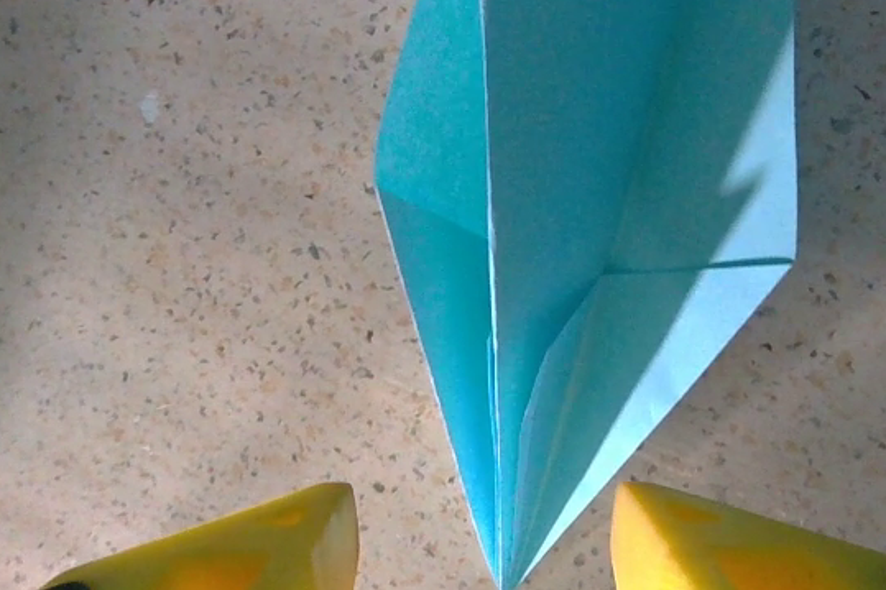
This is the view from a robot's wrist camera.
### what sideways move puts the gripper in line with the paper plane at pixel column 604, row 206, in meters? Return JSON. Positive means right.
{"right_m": 0.026}

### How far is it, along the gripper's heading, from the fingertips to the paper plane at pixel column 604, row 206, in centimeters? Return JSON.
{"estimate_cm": 6.4}

